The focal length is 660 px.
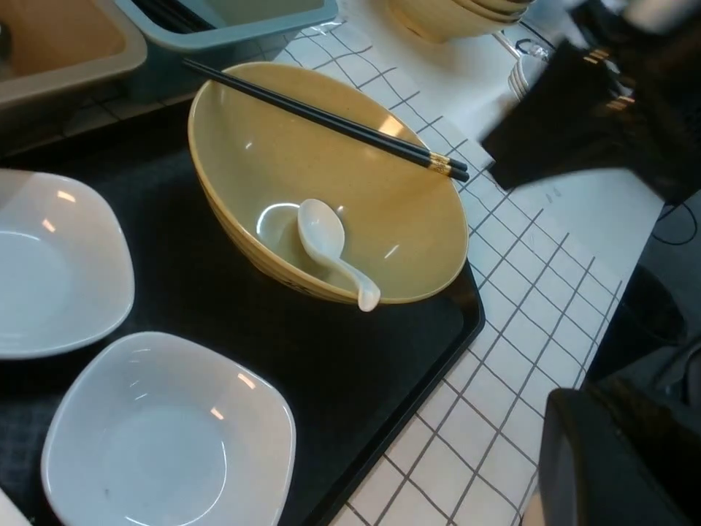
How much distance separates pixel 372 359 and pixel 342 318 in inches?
1.53

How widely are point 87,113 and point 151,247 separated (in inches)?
4.86

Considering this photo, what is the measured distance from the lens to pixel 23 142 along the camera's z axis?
1.463 ft

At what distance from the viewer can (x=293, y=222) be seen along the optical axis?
548 mm

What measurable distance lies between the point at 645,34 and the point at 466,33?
581 millimetres

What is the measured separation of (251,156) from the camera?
526 millimetres

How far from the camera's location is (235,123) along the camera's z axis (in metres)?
0.503

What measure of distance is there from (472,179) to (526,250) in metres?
0.103

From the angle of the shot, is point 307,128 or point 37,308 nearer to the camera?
point 37,308

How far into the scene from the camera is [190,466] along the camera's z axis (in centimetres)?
38.2

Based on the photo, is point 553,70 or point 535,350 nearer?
point 553,70

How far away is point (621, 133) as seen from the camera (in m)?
0.344

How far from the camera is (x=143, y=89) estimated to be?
20.41 inches

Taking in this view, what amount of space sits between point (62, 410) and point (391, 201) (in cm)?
31.4

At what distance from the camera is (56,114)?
0.439 m

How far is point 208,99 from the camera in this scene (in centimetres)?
47.2

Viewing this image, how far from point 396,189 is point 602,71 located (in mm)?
242

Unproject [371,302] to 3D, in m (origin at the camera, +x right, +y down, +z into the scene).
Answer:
(0.013, 0.025, 0.415)

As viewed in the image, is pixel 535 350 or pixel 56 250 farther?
pixel 535 350

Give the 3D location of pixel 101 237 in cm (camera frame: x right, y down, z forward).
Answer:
(-15.5, -1.6, 41.4)

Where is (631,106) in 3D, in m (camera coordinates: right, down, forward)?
(0.143, -0.080, 0.337)
